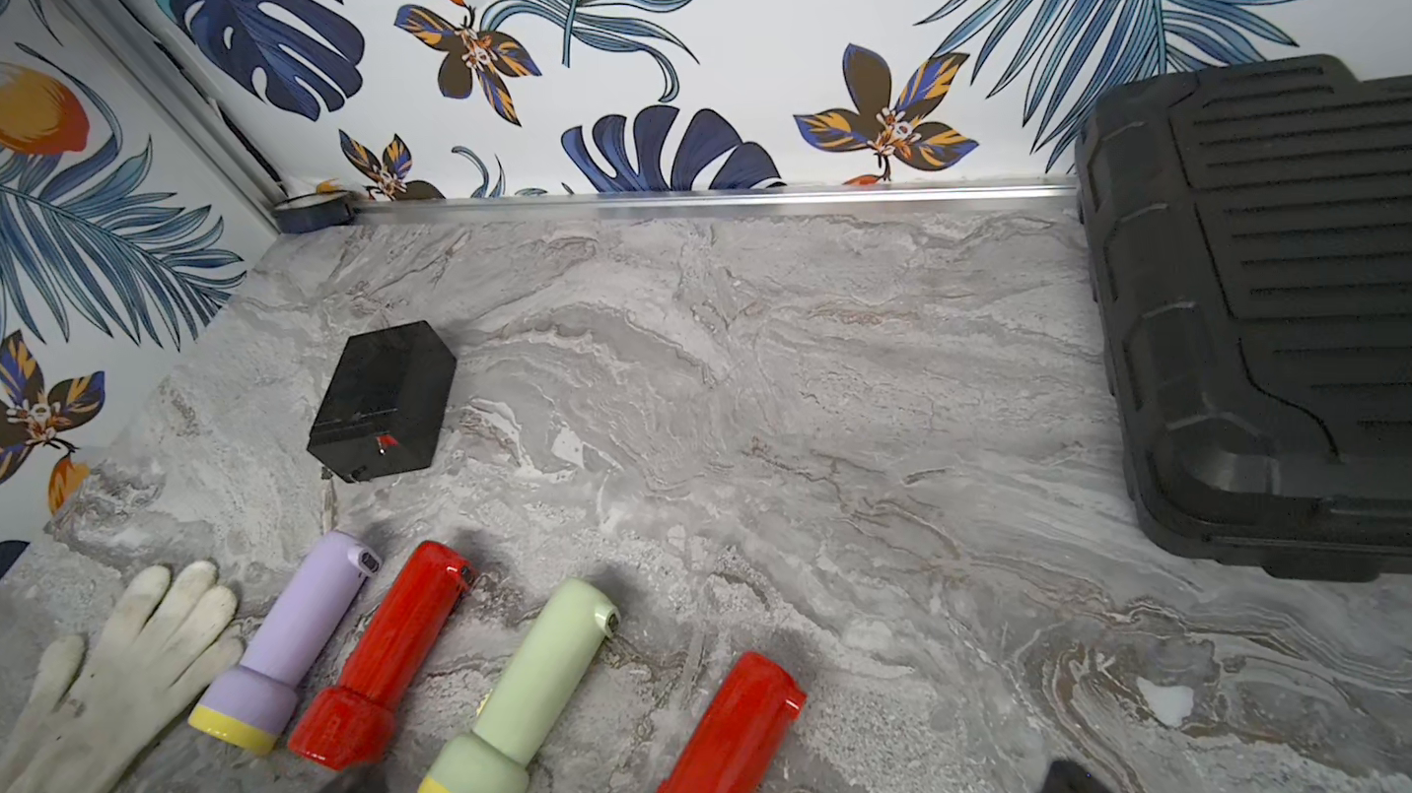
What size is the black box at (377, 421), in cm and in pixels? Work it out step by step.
Actual size ≈ 11.1 cm
Edge pixels: (363, 480), (402, 325)
Size in the image = √((402 - 363)² + (480 - 325)²) = 160 px
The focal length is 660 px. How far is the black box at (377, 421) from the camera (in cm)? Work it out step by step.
Distance from the camera = focal length × actual size / size in the image = 660 × 11.1 / 160 = 45.8 cm
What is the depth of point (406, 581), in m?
0.390
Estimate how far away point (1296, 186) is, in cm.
32.9
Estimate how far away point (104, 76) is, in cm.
62.6
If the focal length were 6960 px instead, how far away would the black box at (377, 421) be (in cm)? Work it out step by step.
Distance from the camera = focal length × actual size / size in the image = 6960 × 11.1 / 160 = 482.9 cm
